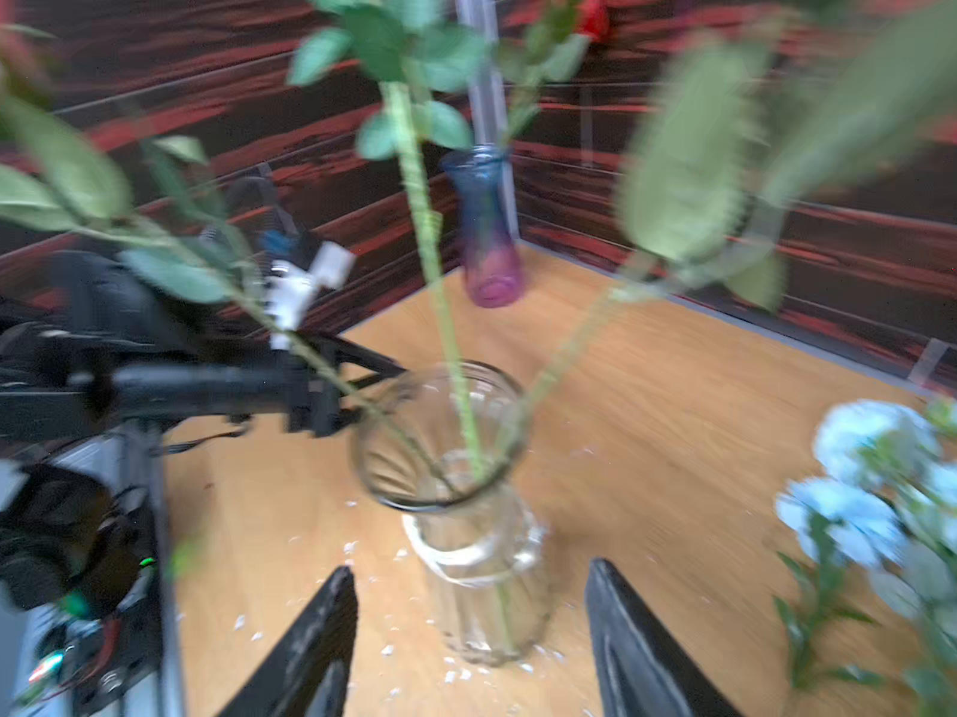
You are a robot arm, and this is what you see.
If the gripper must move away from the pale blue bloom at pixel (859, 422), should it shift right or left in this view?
left
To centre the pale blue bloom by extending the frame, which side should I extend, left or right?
right
